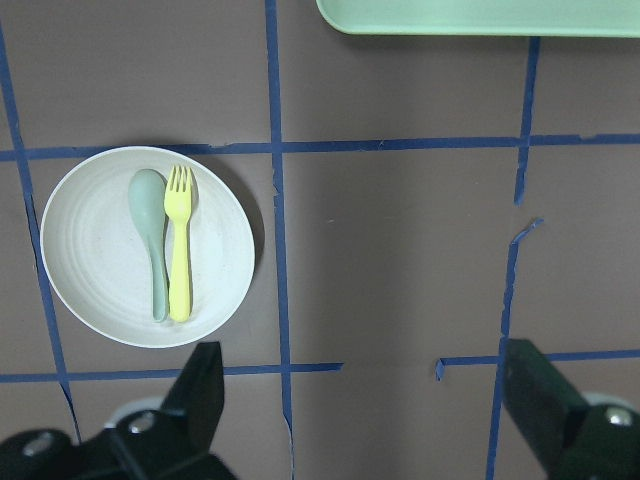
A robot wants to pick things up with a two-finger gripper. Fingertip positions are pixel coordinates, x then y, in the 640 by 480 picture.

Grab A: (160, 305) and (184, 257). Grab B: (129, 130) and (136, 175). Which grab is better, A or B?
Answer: B

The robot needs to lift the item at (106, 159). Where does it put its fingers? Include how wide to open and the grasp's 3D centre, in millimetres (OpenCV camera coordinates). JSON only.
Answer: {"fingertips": [[165, 250], [199, 253]], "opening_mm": 33, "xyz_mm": [-141, 13, 454]}

